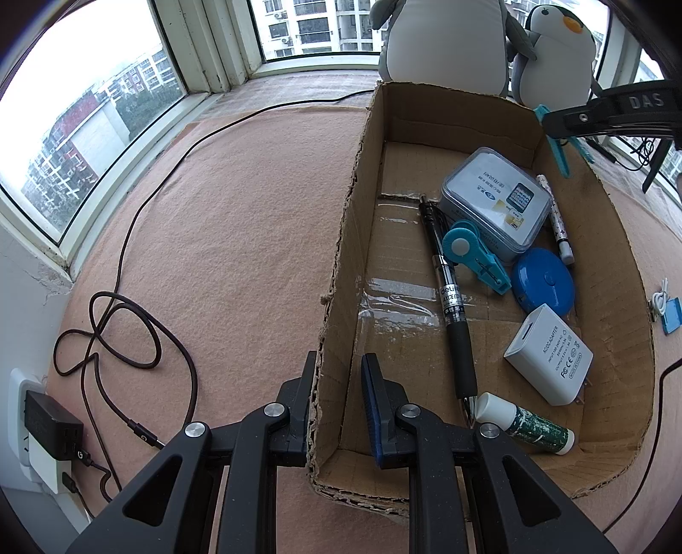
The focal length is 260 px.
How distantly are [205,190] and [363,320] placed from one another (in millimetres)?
196

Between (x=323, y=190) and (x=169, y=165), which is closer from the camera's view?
(x=323, y=190)

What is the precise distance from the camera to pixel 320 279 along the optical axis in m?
0.162

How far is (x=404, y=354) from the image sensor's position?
13.2cm

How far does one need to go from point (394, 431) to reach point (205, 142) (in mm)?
354

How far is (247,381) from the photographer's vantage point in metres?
0.139

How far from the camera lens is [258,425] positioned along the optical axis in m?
0.070

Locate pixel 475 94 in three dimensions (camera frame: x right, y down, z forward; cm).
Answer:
(11.2, -16.3, 15.2)

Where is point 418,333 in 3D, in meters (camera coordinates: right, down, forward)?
(0.041, 0.023, 0.135)

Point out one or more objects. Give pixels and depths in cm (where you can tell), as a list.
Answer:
- black cable [128, 239]
- pinkish felt mat [222, 222]: 19.3 cm
- charger [51, 422]

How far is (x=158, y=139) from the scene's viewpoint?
0.933 feet

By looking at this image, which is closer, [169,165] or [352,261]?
[352,261]

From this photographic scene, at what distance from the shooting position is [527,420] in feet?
0.305

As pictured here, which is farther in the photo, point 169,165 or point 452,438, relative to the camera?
point 169,165

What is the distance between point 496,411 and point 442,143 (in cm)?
21.6

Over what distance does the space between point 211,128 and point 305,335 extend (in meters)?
0.323

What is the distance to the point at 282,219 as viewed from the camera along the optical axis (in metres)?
0.186

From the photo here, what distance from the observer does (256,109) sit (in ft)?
0.961
